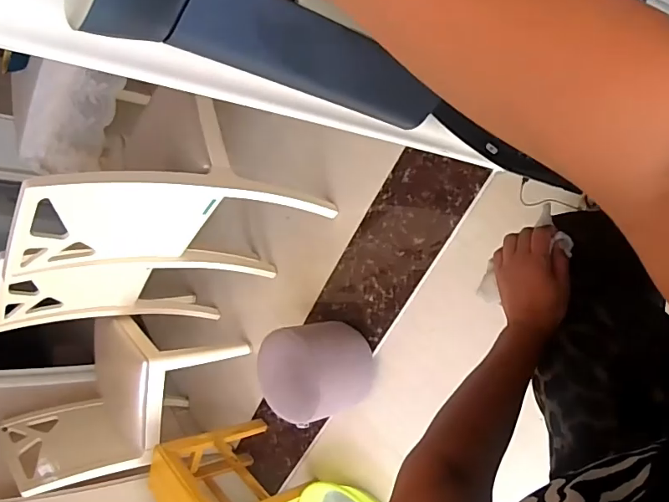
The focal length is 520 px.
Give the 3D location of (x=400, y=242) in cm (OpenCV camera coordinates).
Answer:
(18.0, -2.4, 140.0)

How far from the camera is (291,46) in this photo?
31.2 cm

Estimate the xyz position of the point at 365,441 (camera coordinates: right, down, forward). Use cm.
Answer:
(7.2, 58.6, 151.9)

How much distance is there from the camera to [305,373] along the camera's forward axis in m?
1.327

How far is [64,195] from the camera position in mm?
1047

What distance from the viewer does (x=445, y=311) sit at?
1299 millimetres

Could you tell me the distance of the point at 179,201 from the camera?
130.4cm

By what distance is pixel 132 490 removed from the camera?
1540mm

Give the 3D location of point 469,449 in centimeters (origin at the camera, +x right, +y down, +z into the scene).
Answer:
(10.9, 17.7, 42.0)

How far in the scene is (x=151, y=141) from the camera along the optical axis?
1500 millimetres

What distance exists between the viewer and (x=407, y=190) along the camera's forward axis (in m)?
1.371

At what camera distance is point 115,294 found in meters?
1.651
